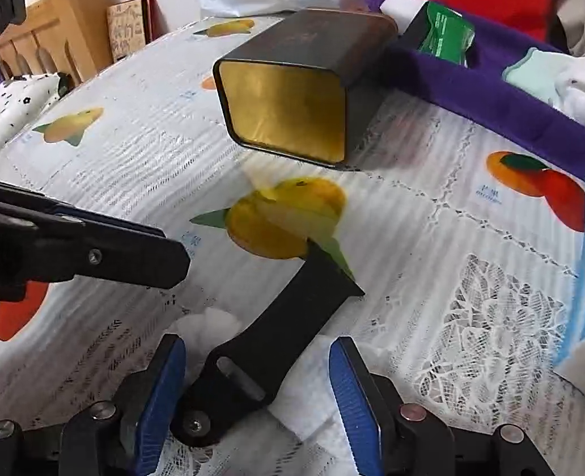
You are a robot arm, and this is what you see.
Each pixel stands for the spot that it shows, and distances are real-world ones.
Now find how far the spot at column 204, row 198 is from the spot at column 295, row 252. Answer: 6.4 cm
I need to know which of the white soft wad @ column 305, row 408 and the spot at column 66, row 447 is farther from the camera. Answer: the white soft wad @ column 305, row 408
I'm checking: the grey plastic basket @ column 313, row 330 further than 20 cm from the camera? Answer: I can't see the grey plastic basket here.
